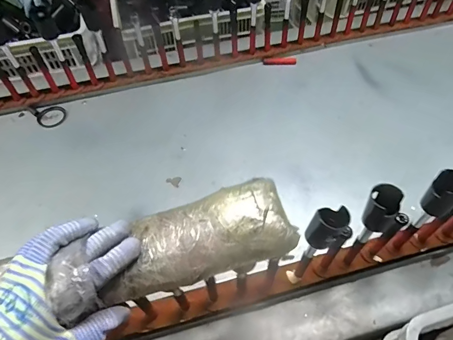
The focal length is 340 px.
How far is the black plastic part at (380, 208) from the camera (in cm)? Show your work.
Edge pixels: (391, 184), (373, 232)
True span ~ 7.2 cm
Span in pixels = sqrt((391 - 373)**2 + (232 - 184)**2) = 51 px
Depth = focal length * true span / span in pixels = 340 * 7.2 / 51 = 48.0 cm
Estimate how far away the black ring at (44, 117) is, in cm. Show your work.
Edge pixels: (37, 122), (66, 110)
True span ~ 8.4 cm
Span in pixels = sqrt((66 - 37)**2 + (122 - 110)**2) = 31 px
Depth = focal length * true span / span in pixels = 340 * 8.4 / 31 = 92.1 cm
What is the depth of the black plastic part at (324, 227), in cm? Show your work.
Edge pixels: (344, 206), (308, 244)
True span ~ 7.1 cm
Span in pixels = sqrt((344 - 308)**2 + (244 - 206)**2) = 52 px
Depth = focal length * true span / span in pixels = 340 * 7.1 / 52 = 46.4 cm
